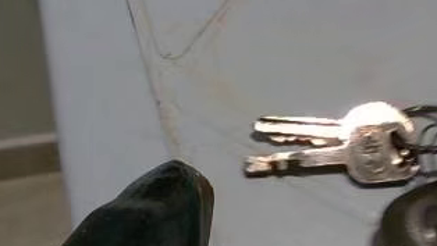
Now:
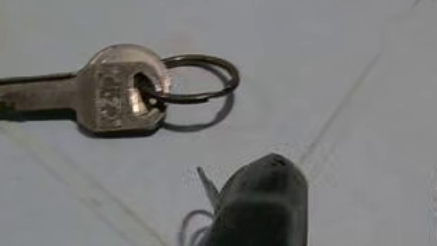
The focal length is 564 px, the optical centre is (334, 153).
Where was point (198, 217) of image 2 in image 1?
out of view
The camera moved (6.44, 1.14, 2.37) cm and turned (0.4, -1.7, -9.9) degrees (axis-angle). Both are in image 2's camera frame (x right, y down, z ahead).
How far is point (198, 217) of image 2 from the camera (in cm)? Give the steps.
In image 1: out of view, so can't triangulate
Depth by eye ≈ 13.1 cm
